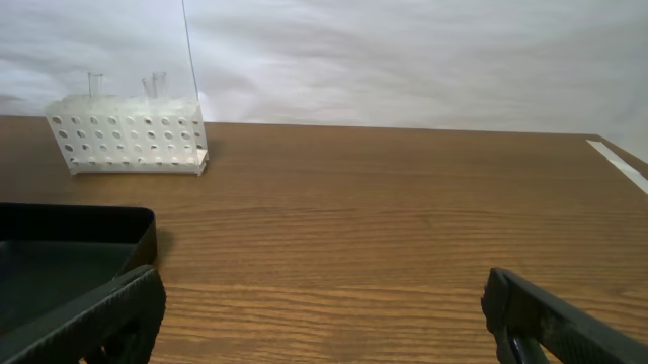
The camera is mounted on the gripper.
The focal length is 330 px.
**Question:** will need to grip the white perforated rack, how wide is it
(Unit: centimetres) Digits only.
**Answer:** 10.0

**Question:** I'm curious how long the white perforated rack is. (Unit: centimetres) Digits only.
**Answer:** 18.7

